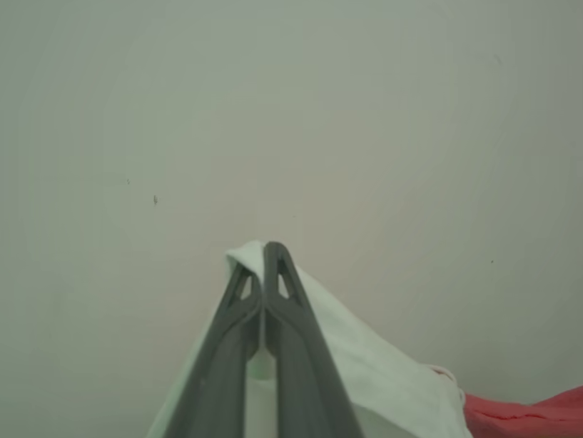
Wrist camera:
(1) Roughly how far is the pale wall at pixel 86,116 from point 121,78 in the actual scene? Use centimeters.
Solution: I get 5.1 cm.
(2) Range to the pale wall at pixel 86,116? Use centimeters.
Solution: Roughly 32.6 cm.
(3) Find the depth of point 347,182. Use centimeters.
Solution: 47.6 cm or so.
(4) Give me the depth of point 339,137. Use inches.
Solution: Estimated at 18.0 in.
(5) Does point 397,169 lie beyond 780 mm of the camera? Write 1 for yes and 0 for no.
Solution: 0
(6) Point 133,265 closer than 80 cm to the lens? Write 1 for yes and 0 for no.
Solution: 1
